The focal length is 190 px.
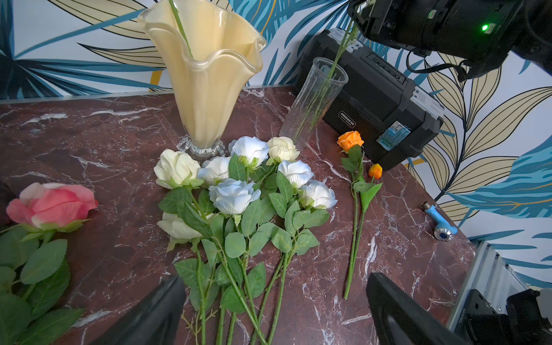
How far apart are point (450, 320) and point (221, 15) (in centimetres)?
69.2

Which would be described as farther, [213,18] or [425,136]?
[425,136]

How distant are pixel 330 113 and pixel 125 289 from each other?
23.81 inches

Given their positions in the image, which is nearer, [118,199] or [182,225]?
[182,225]

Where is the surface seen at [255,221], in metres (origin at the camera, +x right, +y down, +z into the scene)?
(-0.035, 0.080, 0.331)

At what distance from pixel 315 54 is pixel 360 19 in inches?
10.29

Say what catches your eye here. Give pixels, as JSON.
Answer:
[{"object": "clear cylinder vase", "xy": [317, 98]}]

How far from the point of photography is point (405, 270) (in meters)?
0.438

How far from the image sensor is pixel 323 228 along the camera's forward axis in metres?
0.419

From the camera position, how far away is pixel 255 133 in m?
0.500

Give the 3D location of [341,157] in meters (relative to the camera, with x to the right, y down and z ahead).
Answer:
(0.194, -0.039, 0.572)

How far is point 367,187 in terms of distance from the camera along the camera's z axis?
51.0 cm

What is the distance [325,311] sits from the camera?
1.091ft

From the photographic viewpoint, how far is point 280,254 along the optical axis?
0.356 metres

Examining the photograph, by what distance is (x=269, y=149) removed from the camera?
1.438 feet

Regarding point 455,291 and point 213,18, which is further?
point 455,291

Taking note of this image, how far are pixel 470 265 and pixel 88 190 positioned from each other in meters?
0.858

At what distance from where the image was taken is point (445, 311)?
41.8 cm
